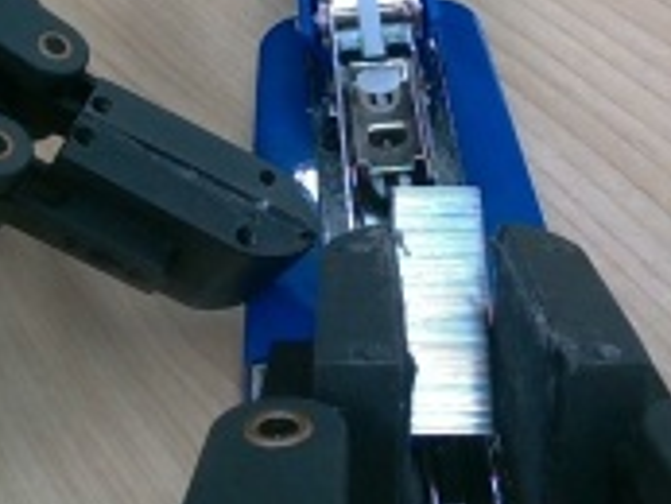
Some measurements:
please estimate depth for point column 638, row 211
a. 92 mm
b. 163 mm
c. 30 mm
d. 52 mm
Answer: b
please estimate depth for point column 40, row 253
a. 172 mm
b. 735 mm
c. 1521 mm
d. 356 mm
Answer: a
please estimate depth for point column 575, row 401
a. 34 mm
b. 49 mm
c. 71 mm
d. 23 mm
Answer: c
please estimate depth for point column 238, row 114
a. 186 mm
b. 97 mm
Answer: a
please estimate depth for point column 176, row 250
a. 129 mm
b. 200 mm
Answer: a
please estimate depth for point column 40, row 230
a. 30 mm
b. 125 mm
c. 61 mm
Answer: b
